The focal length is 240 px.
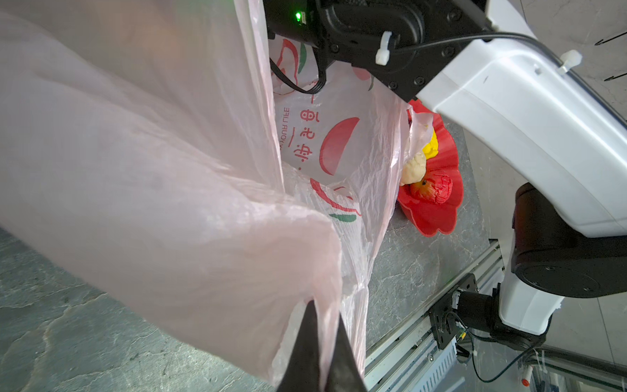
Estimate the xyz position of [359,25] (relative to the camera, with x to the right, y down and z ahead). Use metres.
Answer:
(0.026, -0.090, 0.126)

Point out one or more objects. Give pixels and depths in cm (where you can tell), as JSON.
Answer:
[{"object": "yellow bumpy fruit", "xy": [431, 148]}, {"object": "red bumpy ball", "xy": [432, 191], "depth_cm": 42.4}]

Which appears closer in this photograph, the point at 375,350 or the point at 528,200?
the point at 528,200

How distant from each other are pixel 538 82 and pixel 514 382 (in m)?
0.800

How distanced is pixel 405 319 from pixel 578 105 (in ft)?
1.259

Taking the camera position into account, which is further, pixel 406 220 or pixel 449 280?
pixel 449 280

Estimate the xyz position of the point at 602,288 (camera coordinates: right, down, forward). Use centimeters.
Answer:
(25.0, 7.5, 19.9)

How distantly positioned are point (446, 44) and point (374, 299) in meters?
0.350

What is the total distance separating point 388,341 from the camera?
388 millimetres

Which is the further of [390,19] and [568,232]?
[568,232]

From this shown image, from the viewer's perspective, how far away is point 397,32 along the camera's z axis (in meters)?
0.121

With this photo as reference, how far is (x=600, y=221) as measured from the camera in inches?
6.60

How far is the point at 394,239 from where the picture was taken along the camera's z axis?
1.398 feet

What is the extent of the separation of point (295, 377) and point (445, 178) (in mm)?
459

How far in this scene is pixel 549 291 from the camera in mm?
234

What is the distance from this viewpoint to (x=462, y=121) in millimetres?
151

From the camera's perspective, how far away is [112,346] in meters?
0.208

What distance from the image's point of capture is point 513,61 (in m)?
0.117
